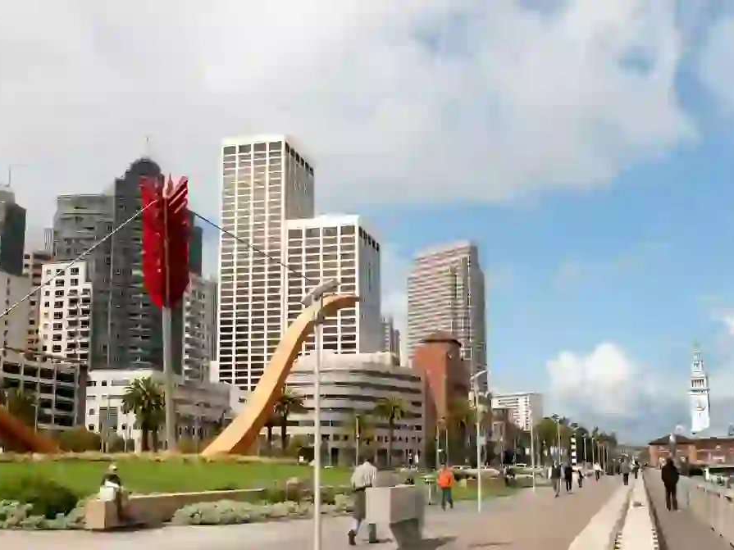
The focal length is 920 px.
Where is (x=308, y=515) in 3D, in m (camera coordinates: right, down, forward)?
(-1.67, 6.90, 26.39)

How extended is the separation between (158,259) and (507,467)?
112 ft

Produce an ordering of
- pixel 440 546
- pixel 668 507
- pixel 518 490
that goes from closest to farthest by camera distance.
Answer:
pixel 440 546, pixel 668 507, pixel 518 490

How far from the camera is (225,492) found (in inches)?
1050

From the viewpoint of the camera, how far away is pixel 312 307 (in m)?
15.4

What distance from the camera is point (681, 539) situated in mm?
21695

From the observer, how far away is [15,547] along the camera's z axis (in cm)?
1680

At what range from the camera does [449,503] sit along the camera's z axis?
34.2 meters

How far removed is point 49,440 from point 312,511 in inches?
1419

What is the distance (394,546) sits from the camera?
1713 cm

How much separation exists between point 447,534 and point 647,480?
60028mm

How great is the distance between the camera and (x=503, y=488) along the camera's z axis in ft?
190

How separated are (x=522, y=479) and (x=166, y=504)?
2288 inches

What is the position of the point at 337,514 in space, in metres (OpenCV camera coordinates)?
(-0.88, 7.11, 27.41)

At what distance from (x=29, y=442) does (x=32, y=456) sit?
29.3ft

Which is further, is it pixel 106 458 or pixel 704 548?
pixel 106 458

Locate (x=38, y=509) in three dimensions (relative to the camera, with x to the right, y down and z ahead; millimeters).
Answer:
(-7685, 5485, 21216)

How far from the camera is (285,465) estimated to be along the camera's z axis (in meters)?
49.8

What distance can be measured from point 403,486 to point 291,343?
121 ft

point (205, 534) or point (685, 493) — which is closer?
point (205, 534)

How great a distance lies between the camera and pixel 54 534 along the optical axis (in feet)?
64.9

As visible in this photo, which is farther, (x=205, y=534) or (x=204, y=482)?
(x=204, y=482)

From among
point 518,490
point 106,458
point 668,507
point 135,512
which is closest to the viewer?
point 135,512
